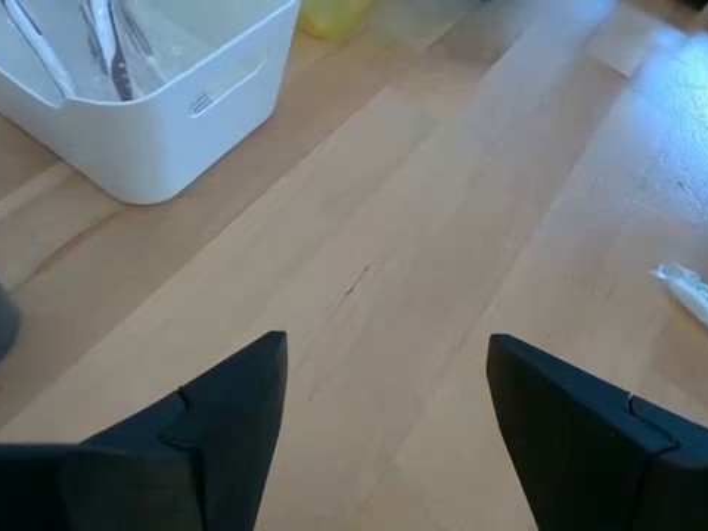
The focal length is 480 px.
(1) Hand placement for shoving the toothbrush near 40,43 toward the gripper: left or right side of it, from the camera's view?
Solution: Left
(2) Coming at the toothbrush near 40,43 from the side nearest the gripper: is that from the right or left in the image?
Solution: Right
